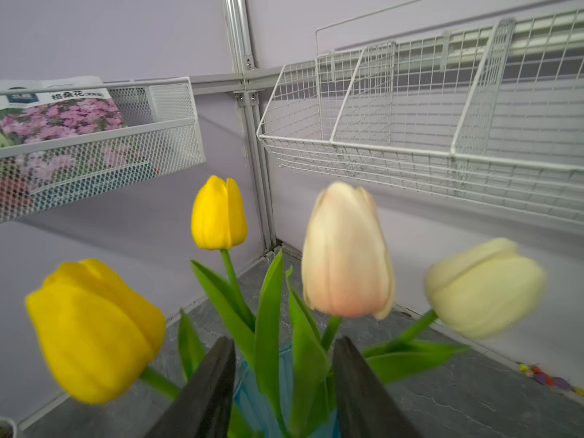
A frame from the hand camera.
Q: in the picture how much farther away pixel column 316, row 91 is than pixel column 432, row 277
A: Around 30.2cm.
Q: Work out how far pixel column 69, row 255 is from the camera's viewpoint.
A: Around 36.9cm.
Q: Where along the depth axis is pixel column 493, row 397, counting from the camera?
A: Around 33.0cm.
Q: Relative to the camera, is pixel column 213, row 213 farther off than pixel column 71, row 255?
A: No.
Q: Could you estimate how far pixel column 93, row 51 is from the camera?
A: Around 34.2cm.
